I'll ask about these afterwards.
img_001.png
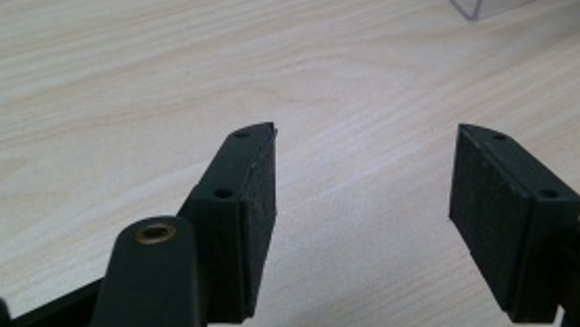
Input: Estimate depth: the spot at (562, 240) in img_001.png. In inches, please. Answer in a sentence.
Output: The spot at (562, 240) in img_001.png has a depth from the camera of 2.9 inches.
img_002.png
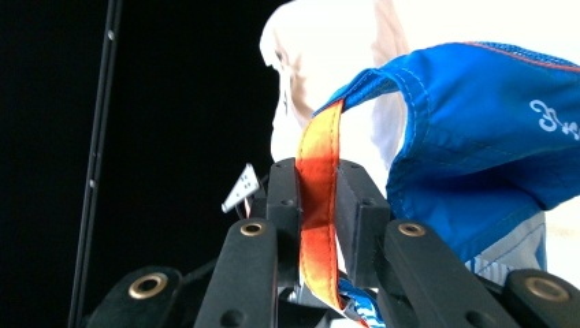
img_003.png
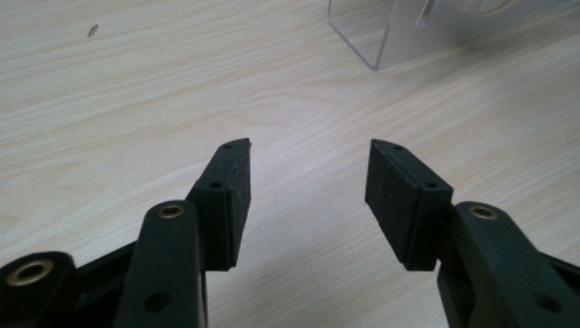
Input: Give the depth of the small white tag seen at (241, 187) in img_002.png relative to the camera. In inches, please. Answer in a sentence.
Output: From the look of it, the small white tag seen at (241, 187) in img_002.png is 20.3 inches from the camera.
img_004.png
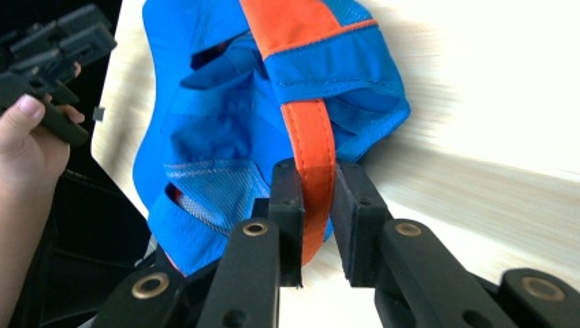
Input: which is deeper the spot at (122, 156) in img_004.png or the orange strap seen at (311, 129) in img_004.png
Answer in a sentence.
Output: Seen from the camera, of the spot at (122, 156) in img_004.png and the orange strap seen at (311, 129) in img_004.png the further one is the spot at (122, 156) in img_004.png.
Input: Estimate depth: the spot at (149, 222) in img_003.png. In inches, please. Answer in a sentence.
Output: The distance between the lens and the spot at (149, 222) in img_003.png is 2.7 inches.
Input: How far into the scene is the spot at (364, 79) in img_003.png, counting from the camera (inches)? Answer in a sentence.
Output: From where the picture was taken, the spot at (364, 79) in img_003.png is about 7.9 inches away.
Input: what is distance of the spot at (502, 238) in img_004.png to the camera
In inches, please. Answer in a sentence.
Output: The z-distance from the camera to the spot at (502, 238) in img_004.png is 4.3 inches.
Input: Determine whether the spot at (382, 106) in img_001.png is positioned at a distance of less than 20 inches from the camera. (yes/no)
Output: Yes.
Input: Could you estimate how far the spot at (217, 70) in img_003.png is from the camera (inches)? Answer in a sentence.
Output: The spot at (217, 70) in img_003.png sits 8.0 inches from the camera.
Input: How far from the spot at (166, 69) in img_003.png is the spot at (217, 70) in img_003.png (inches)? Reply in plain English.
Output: Straight-line distance, the spot at (217, 70) in img_003.png to the spot at (166, 69) in img_003.png: 1.4 inches.
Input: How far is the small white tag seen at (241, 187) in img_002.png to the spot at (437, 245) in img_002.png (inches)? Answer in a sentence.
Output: In the real scene, the small white tag seen at (241, 187) in img_002.png and the spot at (437, 245) in img_002.png are separated by 18.2 inches, point to point.
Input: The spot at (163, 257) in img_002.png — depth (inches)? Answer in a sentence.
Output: From the look of it, the spot at (163, 257) in img_002.png is 46.5 inches from the camera.
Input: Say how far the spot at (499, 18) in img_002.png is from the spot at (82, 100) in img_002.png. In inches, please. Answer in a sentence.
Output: The estimated distance from the spot at (82, 100) in img_002.png to the spot at (499, 18) in img_002.png is 46.1 inches.
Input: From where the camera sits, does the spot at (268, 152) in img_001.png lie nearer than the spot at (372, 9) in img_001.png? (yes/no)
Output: Yes.
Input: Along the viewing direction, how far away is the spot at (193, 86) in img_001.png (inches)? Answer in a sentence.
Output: The spot at (193, 86) in img_001.png lies at roughly 7.4 inches from the camera.
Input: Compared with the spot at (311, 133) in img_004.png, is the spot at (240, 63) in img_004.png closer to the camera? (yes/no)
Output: No.
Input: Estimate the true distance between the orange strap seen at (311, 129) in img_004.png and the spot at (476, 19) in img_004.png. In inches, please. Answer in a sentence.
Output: Between the orange strap seen at (311, 129) in img_004.png and the spot at (476, 19) in img_004.png, the distance is 3.4 inches.
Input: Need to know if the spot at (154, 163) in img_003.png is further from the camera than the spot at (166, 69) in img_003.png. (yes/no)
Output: No.
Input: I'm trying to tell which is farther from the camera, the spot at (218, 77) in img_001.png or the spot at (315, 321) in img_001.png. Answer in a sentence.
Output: Of the spot at (218, 77) in img_001.png and the spot at (315, 321) in img_001.png, the one sitting further away is the spot at (218, 77) in img_001.png.
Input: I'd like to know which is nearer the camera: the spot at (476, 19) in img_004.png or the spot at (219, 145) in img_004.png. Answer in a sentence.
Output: Checking the spot at (476, 19) in img_004.png against the spot at (219, 145) in img_004.png, the one with less depth is the spot at (476, 19) in img_004.png.
